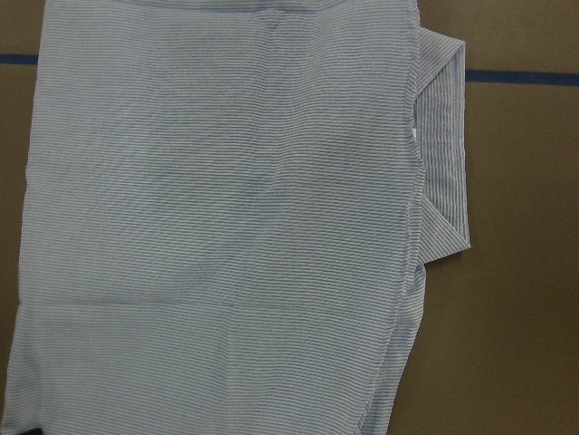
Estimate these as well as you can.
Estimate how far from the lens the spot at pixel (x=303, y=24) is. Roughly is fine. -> 362 millimetres
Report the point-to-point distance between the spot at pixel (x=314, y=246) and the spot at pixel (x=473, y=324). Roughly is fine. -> 138 millimetres
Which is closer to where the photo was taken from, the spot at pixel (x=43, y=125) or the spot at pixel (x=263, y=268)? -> the spot at pixel (x=263, y=268)
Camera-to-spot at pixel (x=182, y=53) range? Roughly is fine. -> 376 millimetres
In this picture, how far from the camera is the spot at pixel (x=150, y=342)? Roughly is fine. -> 343 millimetres
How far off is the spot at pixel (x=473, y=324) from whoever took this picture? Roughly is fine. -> 324 millimetres
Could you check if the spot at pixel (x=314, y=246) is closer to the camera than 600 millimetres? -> yes
